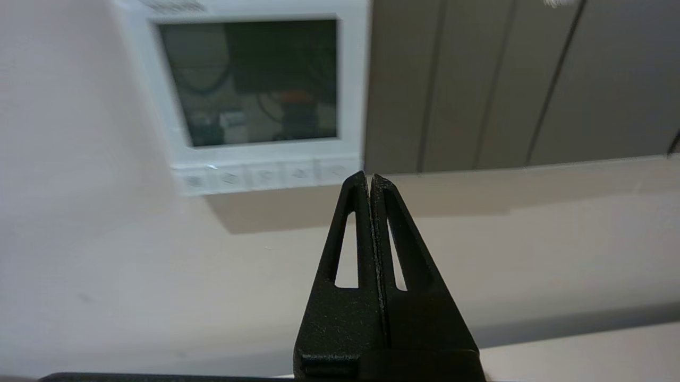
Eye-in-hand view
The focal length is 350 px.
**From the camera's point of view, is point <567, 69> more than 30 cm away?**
No

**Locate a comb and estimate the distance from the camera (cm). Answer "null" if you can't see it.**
null

